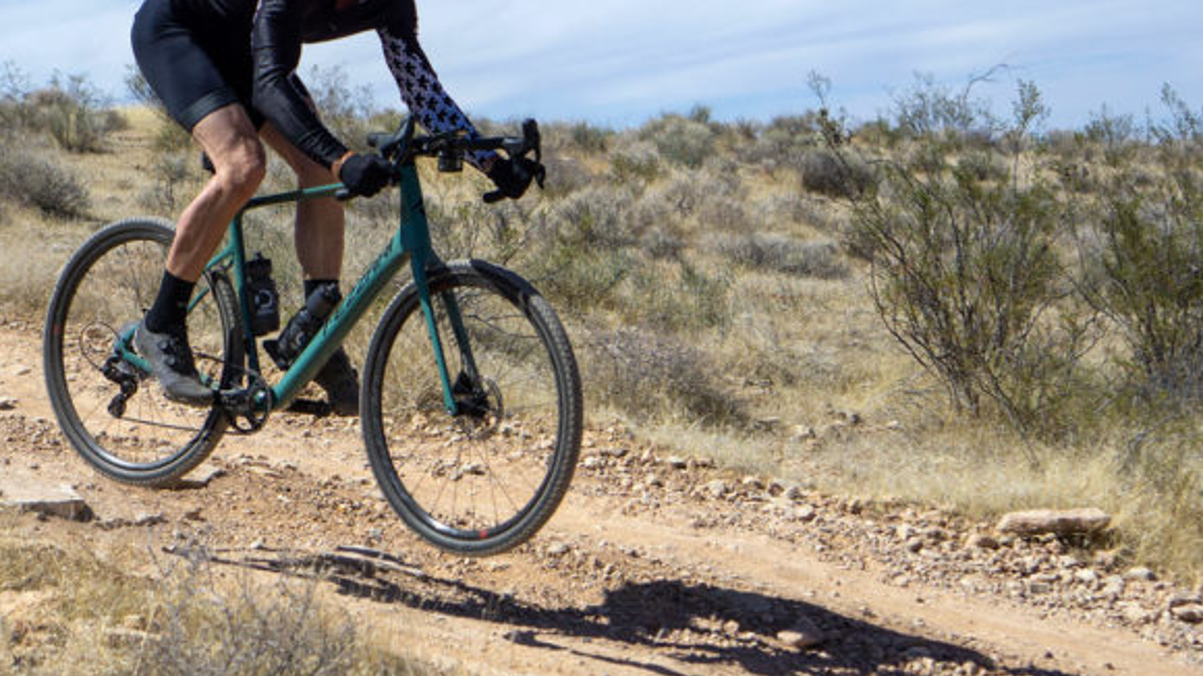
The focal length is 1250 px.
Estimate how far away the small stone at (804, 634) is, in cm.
427.7
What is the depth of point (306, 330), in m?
4.488
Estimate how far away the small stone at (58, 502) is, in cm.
467.2
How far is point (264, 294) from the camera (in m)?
4.664
